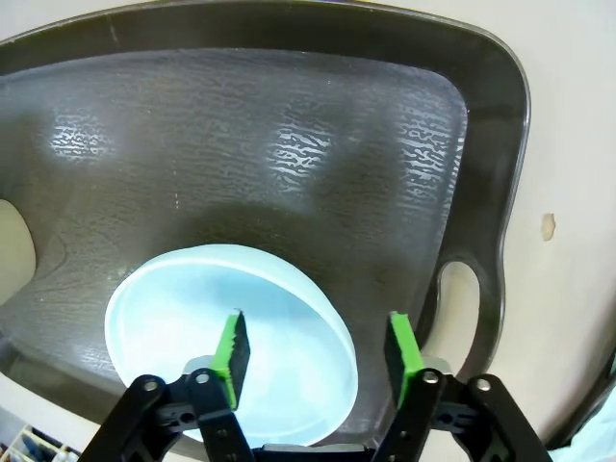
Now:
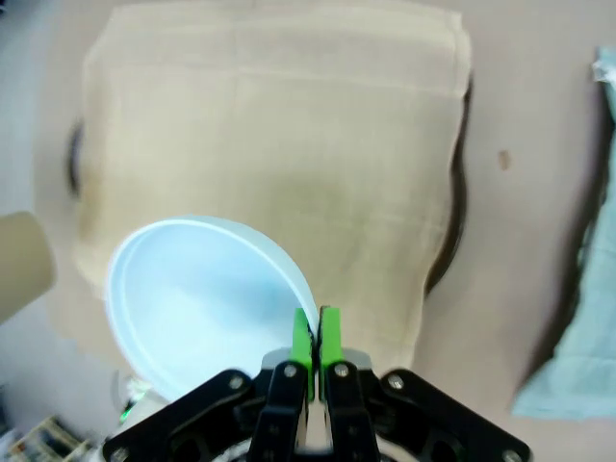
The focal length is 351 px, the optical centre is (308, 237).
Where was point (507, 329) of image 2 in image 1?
hidden
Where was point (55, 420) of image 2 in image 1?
[31, 428]
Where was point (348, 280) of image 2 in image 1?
hidden
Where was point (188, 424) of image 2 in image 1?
on the gripper
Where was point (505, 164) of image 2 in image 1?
[549, 231]
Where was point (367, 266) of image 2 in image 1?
hidden
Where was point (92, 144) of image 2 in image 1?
out of view
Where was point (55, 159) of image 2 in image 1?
out of view
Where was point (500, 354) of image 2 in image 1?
hidden
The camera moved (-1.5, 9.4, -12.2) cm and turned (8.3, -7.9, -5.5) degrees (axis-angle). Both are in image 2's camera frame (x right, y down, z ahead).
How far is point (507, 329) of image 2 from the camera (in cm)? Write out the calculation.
In image 1: hidden, so can't triangulate
Depth ≈ 28.6 cm
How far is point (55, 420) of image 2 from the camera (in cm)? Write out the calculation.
In image 1: (31, 428)
Lens distortion: too large to triangulate
Depth ≈ 223.9 cm
